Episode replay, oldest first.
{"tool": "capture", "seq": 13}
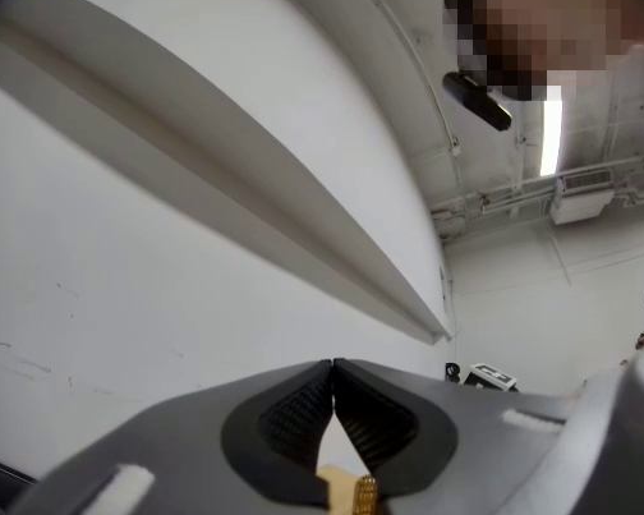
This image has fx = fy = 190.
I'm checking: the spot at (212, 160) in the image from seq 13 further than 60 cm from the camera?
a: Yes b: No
b
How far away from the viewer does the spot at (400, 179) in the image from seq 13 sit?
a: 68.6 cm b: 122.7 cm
b
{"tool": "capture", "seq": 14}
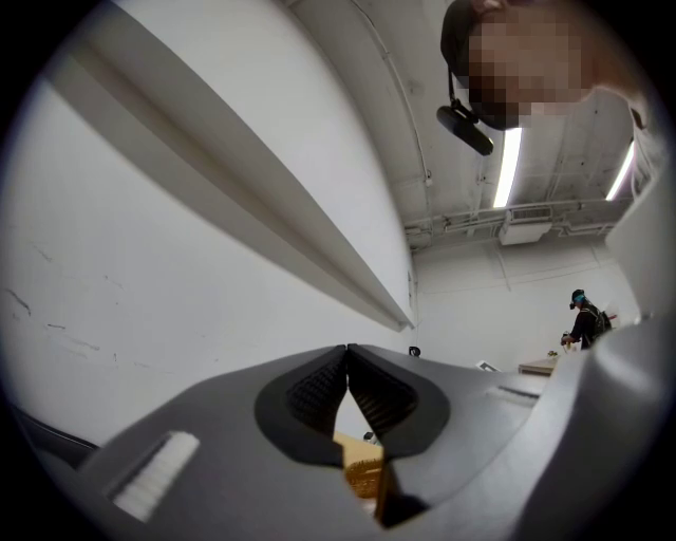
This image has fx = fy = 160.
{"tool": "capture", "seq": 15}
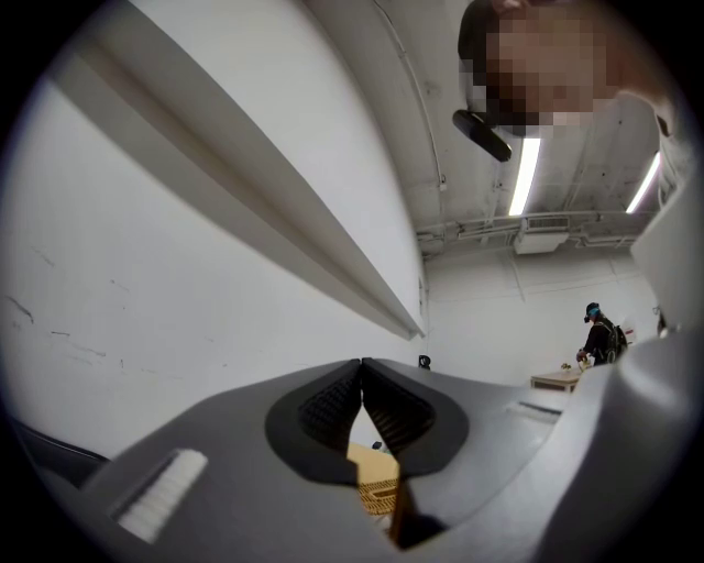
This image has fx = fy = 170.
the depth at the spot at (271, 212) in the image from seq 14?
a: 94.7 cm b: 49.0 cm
b
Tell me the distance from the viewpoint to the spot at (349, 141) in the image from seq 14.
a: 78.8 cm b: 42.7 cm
a
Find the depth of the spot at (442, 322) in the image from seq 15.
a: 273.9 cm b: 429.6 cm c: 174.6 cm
a
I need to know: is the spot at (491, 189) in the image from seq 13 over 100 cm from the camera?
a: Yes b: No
a
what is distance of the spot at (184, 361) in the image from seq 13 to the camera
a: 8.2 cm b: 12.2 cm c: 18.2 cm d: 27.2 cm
d
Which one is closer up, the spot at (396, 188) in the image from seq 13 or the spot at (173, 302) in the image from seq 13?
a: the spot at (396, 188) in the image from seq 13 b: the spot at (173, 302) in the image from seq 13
b
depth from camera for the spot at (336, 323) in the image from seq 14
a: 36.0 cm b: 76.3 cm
b
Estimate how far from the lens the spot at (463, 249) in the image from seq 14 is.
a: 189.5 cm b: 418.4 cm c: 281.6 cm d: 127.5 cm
c
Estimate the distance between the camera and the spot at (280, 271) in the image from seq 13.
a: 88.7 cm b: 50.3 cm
b
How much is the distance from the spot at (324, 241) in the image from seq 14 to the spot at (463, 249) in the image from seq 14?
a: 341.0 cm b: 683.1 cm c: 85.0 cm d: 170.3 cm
a
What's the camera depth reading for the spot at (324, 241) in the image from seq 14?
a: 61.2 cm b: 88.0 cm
a
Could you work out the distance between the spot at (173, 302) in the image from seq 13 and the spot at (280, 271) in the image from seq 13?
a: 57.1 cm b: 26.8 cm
b
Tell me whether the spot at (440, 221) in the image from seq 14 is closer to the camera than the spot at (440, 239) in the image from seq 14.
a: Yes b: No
a
